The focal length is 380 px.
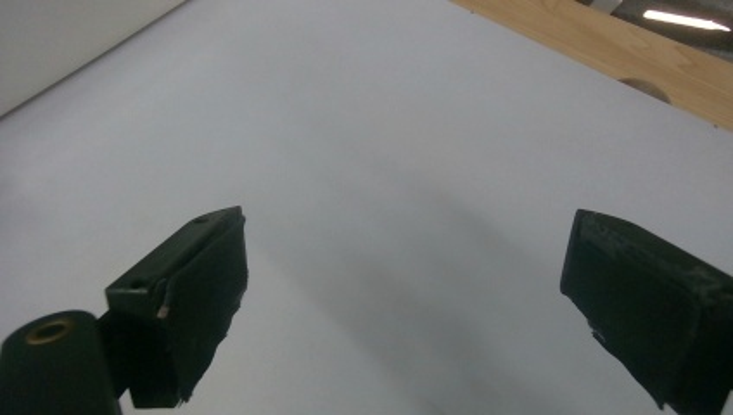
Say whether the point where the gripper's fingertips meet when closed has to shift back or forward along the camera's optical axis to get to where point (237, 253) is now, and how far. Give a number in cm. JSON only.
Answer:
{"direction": "back", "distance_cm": 3.0}

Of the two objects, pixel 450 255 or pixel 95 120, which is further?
pixel 95 120

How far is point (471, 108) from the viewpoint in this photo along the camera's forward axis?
0.280 m

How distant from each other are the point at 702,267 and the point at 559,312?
0.161 m

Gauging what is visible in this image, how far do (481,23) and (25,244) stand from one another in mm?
379

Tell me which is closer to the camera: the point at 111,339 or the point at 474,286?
the point at 111,339

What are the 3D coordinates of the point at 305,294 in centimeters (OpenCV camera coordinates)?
(-3.5, 5.1, 22.3)

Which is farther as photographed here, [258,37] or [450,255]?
[258,37]

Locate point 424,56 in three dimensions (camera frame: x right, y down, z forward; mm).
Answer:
(49, -124, 305)

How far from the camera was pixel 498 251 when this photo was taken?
229 mm

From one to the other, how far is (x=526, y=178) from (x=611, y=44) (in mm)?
184

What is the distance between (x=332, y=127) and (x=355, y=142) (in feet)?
0.073

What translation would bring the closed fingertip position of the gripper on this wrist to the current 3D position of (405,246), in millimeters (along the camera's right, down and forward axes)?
(16, 15, 121)

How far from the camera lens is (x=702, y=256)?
0.728ft

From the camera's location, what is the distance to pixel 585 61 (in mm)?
323

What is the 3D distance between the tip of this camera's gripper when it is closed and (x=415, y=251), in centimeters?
12.3

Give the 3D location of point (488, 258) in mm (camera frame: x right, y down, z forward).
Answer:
(75, 30, 227)

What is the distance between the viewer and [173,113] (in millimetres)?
290

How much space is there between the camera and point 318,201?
250 millimetres

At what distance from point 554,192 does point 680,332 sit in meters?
0.196

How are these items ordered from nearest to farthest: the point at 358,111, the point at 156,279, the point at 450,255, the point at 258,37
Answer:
the point at 156,279, the point at 450,255, the point at 358,111, the point at 258,37

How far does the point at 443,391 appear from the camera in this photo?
0.645 ft

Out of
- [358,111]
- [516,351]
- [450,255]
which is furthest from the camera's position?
[358,111]

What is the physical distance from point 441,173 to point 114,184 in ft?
0.752

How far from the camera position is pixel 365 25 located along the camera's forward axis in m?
0.325

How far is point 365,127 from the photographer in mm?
276

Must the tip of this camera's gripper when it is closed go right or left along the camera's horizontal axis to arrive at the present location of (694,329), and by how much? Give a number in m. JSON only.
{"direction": "right", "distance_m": 0.046}
